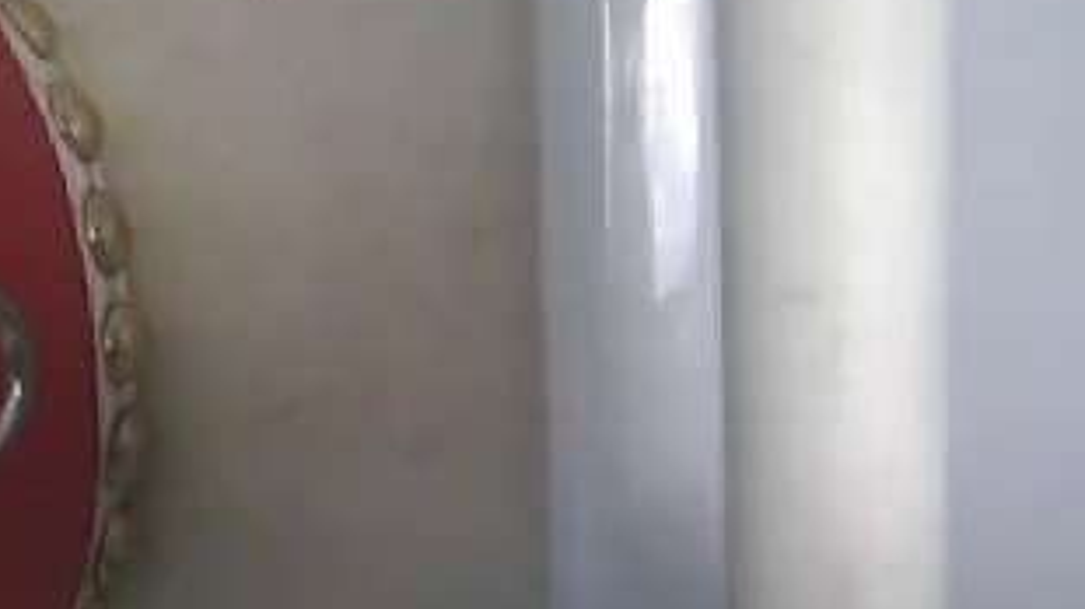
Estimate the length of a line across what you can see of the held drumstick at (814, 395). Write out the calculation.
Real span ≈ 1.3 cm
Opposite edges: (727, 395), (948, 395)
Span in pixels = 948 − 727 = 221 px
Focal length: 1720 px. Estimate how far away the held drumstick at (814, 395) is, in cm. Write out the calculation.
Distance = focal length × real span / span in pixels = 1720 × 1.3 / 221 = 10.1 cm
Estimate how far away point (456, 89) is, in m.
0.176
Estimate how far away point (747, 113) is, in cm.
9.6
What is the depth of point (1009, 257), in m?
0.151
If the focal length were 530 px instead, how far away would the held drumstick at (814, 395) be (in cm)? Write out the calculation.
Distance = focal length × real span / span in pixels = 530 × 1.3 / 221 = 3.1 cm
